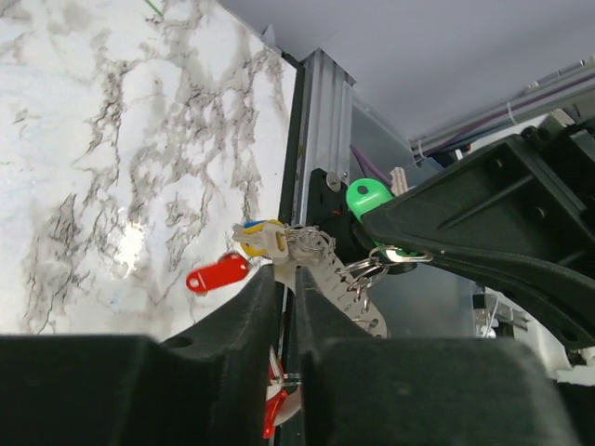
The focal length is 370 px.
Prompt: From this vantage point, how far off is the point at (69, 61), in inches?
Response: 12.0 inches

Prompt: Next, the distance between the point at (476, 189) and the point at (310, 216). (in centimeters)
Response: 29.9 centimeters

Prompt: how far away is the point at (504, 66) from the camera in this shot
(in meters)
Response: 0.561 meters

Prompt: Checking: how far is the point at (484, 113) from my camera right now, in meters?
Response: 0.644 meters

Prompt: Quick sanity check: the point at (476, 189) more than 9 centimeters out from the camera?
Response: Yes

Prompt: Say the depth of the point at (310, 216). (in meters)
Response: 0.468 meters

